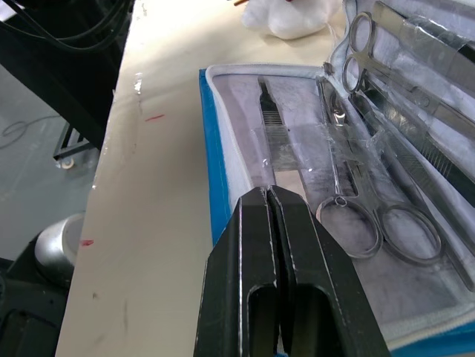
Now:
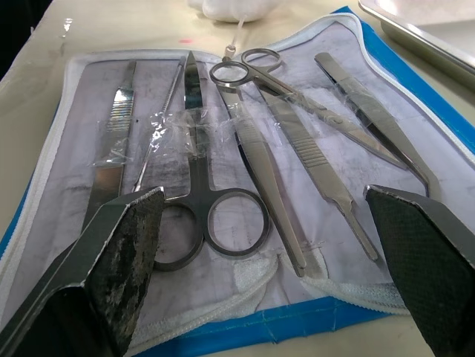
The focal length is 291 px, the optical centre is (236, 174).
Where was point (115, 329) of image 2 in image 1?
on the gripper
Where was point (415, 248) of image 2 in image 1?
on the gripper
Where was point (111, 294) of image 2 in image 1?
on the gripper
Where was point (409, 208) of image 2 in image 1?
on the gripper
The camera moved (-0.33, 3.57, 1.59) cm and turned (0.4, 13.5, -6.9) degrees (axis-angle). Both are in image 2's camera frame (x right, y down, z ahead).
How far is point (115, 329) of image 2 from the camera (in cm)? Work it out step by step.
Match in image 1: it moves with the camera, so can't triangulate
Depth by eye ≈ 6.2 cm
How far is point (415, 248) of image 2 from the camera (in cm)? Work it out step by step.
Match in image 1: it moves with the camera, so can't triangulate
Depth by eye ≈ 7.1 cm
